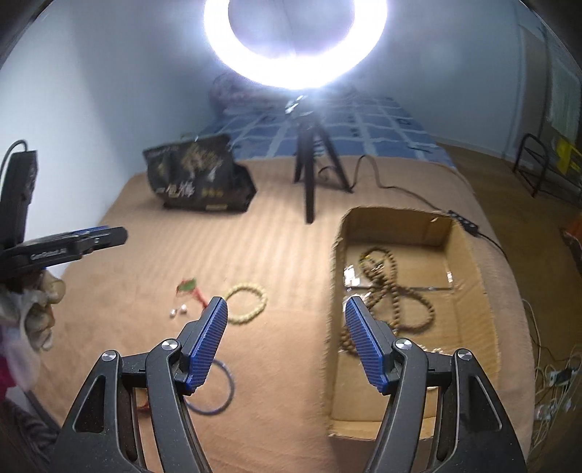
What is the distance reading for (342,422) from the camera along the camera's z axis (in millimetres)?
161

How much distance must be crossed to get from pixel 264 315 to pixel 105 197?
634 millimetres

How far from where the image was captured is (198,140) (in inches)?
13.38

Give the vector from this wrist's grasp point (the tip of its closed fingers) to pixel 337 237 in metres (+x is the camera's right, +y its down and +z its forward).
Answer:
(0.058, -0.042, 0.123)

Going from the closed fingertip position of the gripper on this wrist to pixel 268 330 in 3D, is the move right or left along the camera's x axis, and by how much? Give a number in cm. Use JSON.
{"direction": "left", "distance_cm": 2.2}

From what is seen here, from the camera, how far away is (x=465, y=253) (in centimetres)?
22.0

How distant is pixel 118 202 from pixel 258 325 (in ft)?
2.004

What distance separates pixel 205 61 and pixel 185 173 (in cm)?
95.8

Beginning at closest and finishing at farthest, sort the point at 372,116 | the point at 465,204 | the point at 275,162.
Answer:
1. the point at 465,204
2. the point at 275,162
3. the point at 372,116

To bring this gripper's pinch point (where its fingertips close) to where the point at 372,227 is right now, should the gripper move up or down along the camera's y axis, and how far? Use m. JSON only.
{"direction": "up", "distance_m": 0.056}

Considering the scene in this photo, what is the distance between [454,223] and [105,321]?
0.570m

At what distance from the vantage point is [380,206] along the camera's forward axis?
0.275 metres

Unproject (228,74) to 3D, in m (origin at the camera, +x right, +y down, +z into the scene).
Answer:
(-0.284, -0.817, 0.845)

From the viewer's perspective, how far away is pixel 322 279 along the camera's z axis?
29.3 centimetres

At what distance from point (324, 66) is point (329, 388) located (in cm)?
37.3

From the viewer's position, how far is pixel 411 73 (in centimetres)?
99.5

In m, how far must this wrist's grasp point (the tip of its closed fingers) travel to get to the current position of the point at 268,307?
0.154

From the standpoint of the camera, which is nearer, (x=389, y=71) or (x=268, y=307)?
(x=268, y=307)

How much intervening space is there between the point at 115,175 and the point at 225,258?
0.555m

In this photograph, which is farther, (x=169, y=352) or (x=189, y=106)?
(x=189, y=106)

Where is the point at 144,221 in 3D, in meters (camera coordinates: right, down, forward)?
(-0.335, -0.048, 0.451)

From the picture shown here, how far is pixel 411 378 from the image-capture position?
55 mm

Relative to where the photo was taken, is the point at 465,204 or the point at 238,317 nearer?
the point at 238,317

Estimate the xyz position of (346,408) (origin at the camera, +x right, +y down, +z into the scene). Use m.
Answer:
(0.060, 0.167, 0.172)

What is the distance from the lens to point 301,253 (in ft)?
1.082

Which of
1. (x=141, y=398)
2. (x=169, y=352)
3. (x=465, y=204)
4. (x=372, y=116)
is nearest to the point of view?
(x=169, y=352)

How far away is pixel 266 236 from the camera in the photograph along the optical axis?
36.3 cm
